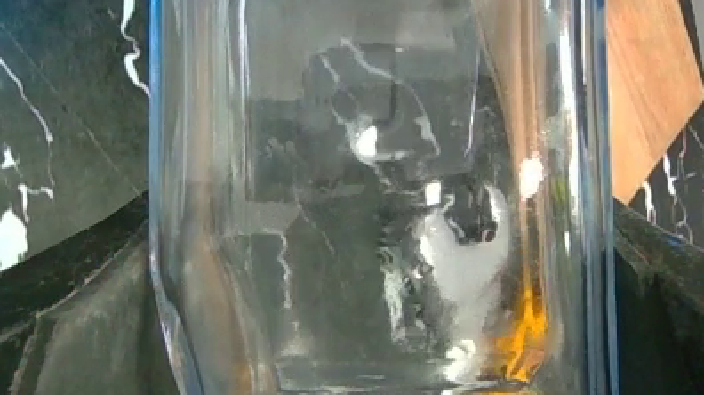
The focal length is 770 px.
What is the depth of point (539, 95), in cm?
9.5
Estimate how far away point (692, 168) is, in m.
0.542
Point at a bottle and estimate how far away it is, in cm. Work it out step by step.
Location: (384, 214)
Opposite edges: (155, 81), (602, 70)
Apparent size = √((602 - 155)² + (81 - 70)²) = 447 px
Actual size ≈ 5.7 cm
Distance = focal length × actual size / apparent size = 770 × 5.7 / 447 = 9.8 cm
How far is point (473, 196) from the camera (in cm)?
9.3
